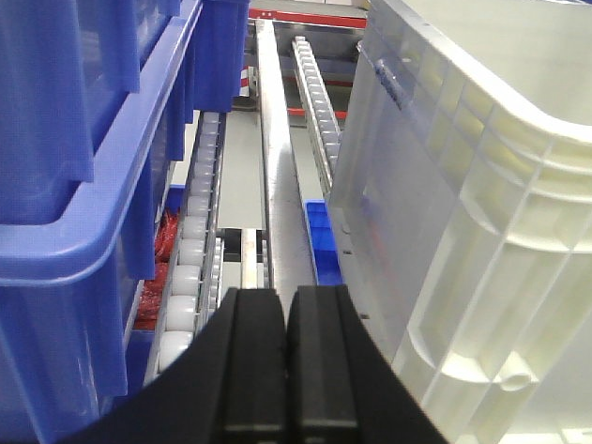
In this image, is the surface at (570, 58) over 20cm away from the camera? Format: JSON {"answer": true}
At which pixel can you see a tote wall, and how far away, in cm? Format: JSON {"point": [485, 240], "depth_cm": 20.8}
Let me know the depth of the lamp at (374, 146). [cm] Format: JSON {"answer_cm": null}
